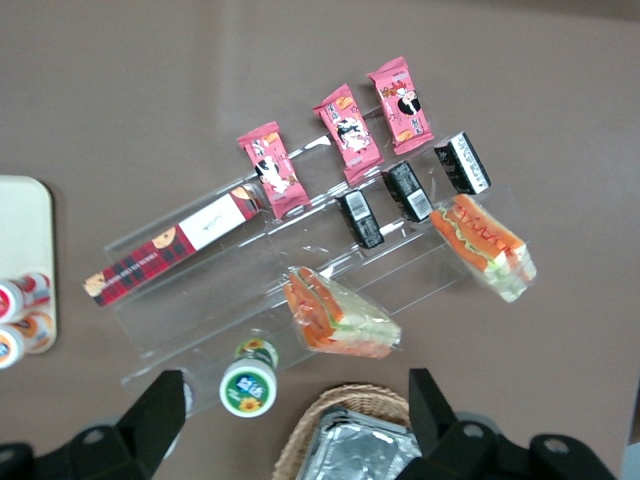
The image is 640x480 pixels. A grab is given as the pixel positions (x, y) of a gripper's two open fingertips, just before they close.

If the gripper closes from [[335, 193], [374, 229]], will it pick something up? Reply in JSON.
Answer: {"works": false, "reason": "finger_hits_object"}

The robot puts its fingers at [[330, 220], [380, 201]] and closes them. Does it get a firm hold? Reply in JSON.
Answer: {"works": true}

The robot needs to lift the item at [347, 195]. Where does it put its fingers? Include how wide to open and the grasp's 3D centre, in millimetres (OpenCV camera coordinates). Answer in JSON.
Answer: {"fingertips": [[340, 227], [376, 208]], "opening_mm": 51, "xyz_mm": [43, -28, 485]}

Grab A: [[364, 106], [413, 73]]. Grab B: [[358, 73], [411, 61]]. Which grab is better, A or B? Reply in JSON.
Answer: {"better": "A", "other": "off_balance"}

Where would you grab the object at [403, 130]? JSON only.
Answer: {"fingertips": [[372, 121], [420, 98]]}

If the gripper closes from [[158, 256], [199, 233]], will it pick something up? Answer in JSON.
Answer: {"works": false, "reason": "too_narrow"}

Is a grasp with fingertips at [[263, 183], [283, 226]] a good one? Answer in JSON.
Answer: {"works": false, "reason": "misses"}

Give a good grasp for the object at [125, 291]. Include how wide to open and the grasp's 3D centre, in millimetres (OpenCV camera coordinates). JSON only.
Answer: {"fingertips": [[165, 224], [192, 264]], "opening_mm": 62, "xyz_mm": [-192, 6, 508]}

